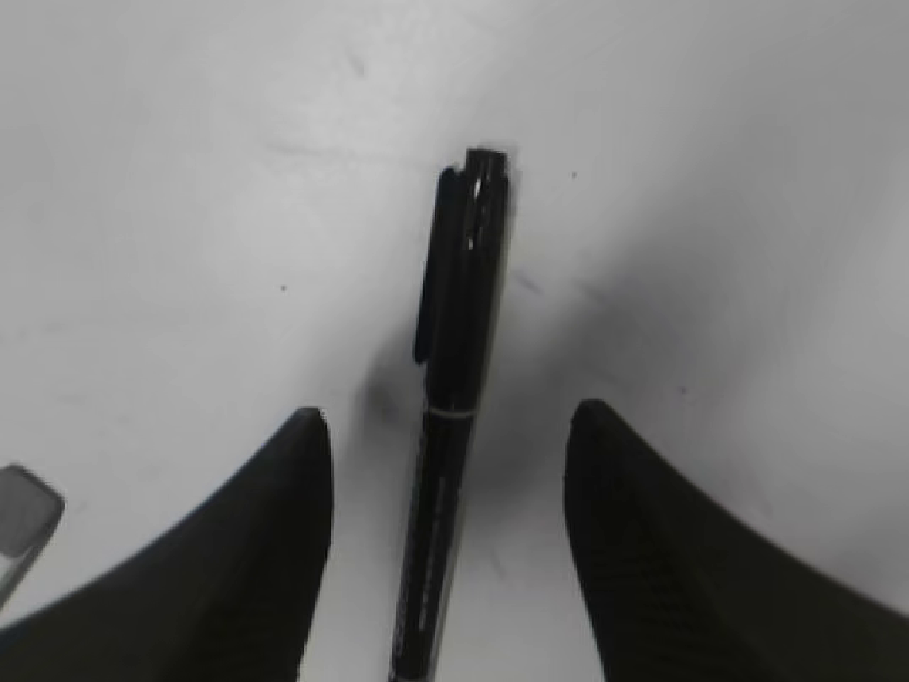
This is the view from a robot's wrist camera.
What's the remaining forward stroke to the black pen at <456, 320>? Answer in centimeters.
0.9 cm.
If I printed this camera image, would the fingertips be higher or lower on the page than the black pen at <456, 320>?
Lower.
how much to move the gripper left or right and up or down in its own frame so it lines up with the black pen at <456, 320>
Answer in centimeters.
0.1 cm right, 2.3 cm up.
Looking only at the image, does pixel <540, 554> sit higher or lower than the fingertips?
Lower.
